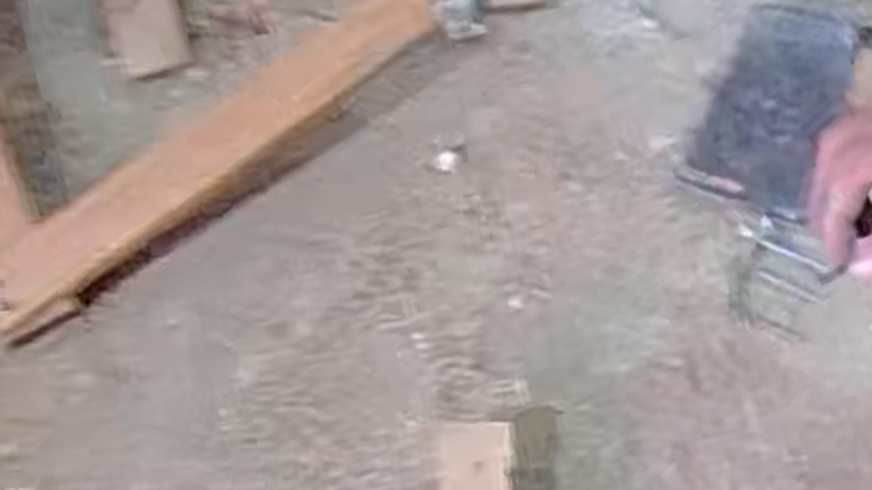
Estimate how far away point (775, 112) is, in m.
0.59
